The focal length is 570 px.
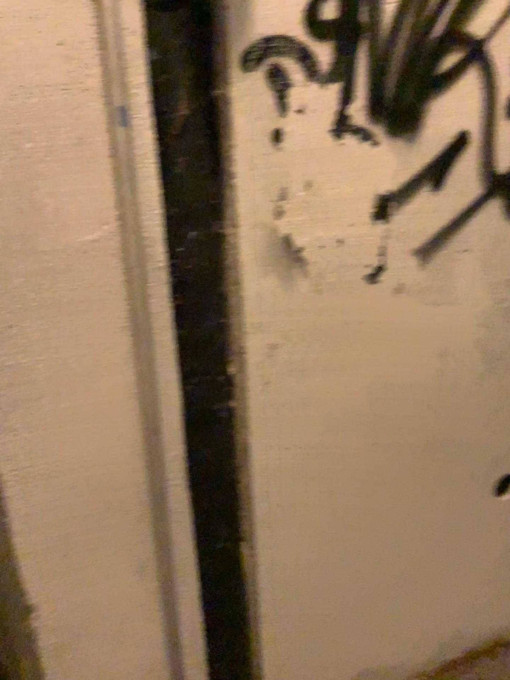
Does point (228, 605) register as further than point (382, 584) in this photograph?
No

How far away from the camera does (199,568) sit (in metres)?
1.17

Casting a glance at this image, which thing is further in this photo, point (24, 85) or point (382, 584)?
point (382, 584)

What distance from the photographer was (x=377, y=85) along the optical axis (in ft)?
3.35

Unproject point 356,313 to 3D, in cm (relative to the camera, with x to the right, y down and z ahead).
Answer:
(20, -4, 111)

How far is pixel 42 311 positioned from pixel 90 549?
44cm

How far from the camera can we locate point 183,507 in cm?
109

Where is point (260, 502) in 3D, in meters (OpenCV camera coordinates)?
(0.01, 0.34, 1.15)

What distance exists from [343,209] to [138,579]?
30.8 inches

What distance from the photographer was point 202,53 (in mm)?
915

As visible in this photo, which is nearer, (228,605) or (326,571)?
(228,605)

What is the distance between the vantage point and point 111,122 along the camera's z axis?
81 cm

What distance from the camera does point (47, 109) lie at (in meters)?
0.79

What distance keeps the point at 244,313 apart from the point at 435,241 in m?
0.43

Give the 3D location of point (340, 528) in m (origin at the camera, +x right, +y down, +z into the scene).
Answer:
(0.19, 0.44, 1.27)

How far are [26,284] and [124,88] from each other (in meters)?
0.32

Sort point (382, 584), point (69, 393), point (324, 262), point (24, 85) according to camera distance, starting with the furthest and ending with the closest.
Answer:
point (382, 584)
point (324, 262)
point (69, 393)
point (24, 85)

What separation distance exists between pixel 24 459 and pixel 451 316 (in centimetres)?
87

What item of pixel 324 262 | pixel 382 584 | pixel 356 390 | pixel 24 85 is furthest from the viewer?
pixel 382 584

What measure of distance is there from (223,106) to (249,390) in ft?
1.64

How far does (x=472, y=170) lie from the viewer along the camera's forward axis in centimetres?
110

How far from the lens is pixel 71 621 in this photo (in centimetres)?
103

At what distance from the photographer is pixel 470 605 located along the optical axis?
158 centimetres
